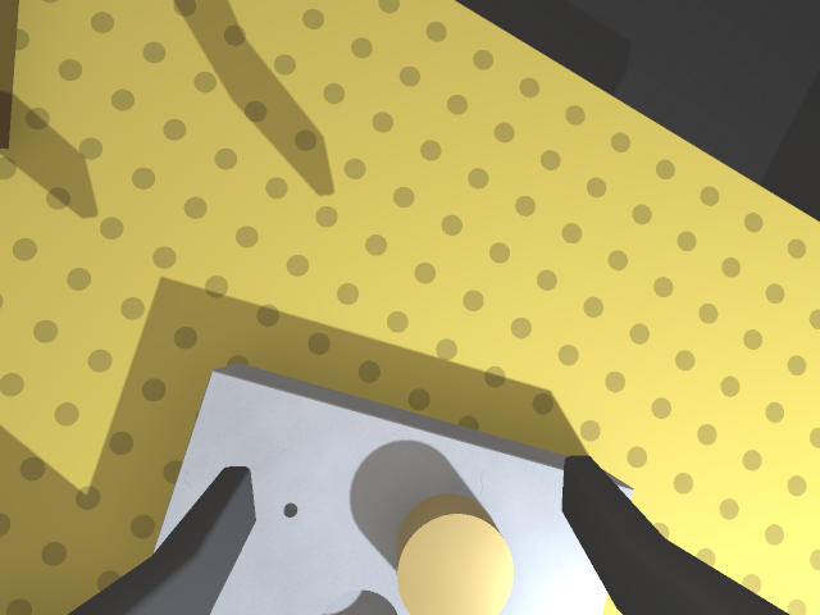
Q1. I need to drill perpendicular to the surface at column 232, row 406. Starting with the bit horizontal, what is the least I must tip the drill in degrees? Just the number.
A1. 90

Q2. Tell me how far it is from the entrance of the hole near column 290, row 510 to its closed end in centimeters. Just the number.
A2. 0.7

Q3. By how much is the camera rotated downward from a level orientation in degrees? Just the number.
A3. 85

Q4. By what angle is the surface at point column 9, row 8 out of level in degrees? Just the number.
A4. 90

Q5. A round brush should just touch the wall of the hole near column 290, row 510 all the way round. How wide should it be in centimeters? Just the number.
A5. 0.5

